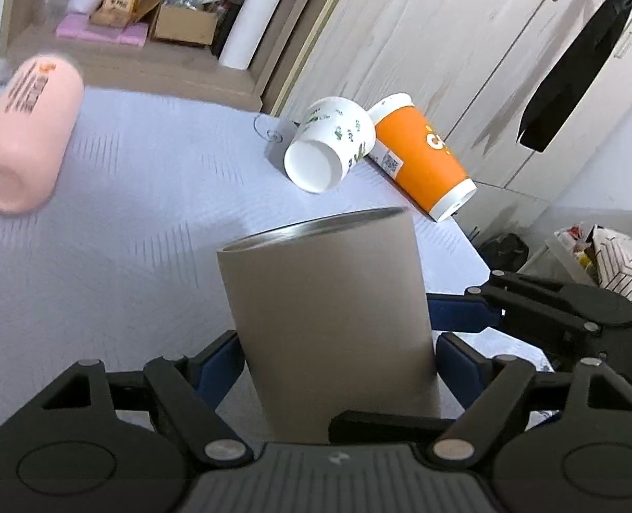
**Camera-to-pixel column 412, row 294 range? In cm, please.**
11.8 cm

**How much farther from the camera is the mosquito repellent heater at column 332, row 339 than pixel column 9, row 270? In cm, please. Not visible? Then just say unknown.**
unknown

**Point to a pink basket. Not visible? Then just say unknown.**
unknown

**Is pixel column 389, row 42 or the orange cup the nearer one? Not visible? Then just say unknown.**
The orange cup

